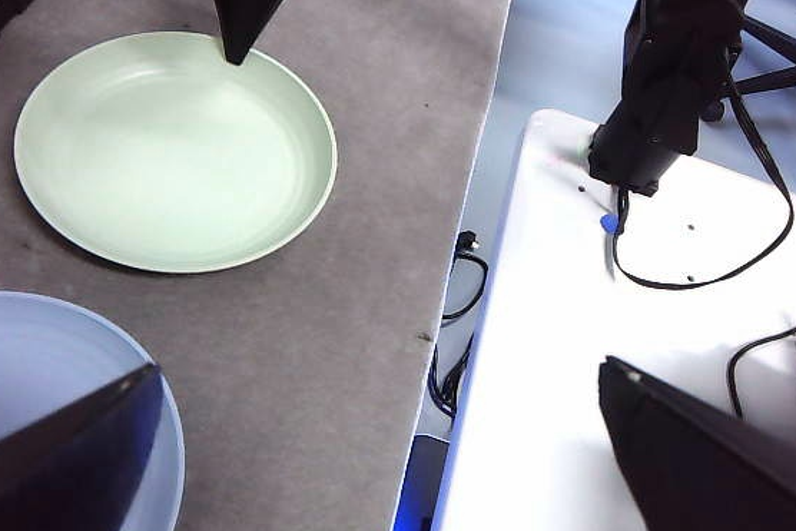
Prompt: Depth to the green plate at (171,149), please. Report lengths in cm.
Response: roughly 45.1 cm

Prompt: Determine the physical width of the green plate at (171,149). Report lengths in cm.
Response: roughly 20.2 cm

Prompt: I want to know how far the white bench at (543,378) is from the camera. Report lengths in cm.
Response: roughly 42.7 cm

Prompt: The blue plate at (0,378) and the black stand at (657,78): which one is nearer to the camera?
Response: the blue plate

